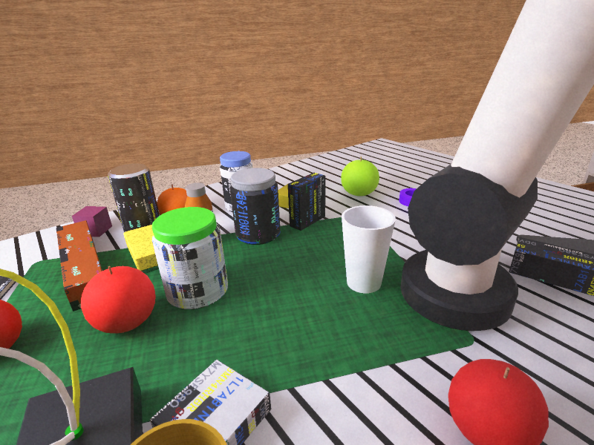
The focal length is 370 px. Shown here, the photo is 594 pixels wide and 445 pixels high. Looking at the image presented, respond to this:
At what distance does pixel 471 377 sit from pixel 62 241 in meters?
0.59

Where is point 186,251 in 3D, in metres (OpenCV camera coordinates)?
(-0.132, 0.035, 0.443)

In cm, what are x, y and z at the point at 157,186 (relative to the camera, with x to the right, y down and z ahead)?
(-98.2, -25.3, 259.9)

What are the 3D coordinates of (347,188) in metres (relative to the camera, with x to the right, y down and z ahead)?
(0.105, -0.071, 0.779)

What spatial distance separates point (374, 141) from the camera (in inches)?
46.15

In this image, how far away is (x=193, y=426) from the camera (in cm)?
25.0

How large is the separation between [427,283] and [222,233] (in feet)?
1.21

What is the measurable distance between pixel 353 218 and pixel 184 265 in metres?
0.23

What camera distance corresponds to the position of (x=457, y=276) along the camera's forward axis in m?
0.44

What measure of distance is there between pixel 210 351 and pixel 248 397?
0.10m

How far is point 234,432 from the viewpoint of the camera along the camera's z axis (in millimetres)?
313

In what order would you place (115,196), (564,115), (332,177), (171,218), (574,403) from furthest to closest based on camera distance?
(332,177) > (115,196) > (171,218) > (574,403) > (564,115)

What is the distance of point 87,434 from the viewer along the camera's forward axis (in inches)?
11.87

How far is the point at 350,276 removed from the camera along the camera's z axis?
50.8 centimetres

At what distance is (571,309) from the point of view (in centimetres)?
46.9

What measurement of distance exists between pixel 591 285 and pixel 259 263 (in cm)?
45.6

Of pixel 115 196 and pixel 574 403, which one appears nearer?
pixel 574 403

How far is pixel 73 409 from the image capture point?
297 mm

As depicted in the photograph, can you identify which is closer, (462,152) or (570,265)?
(462,152)

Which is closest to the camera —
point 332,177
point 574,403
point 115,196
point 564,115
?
point 564,115

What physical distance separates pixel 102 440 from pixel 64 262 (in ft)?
1.04

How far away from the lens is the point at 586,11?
28.2 cm
